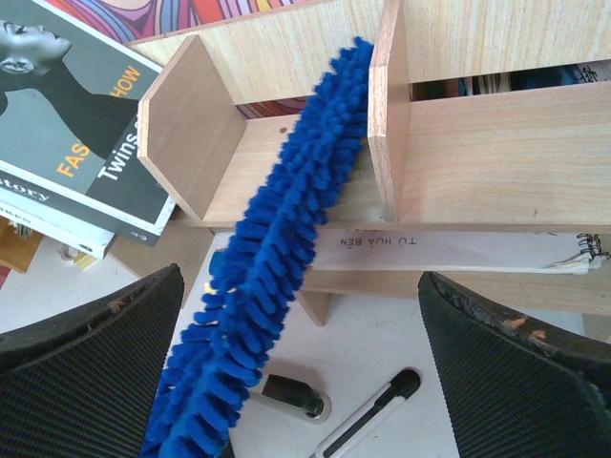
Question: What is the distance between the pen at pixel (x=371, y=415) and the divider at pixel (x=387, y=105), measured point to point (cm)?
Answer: 36 cm

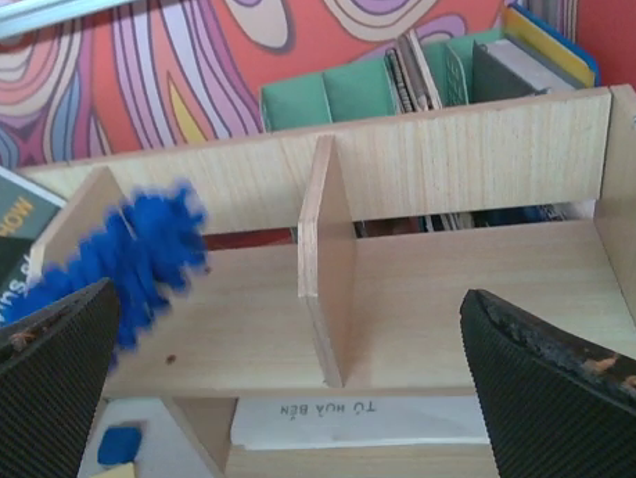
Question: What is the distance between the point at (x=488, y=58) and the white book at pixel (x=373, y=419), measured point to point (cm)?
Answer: 42 cm

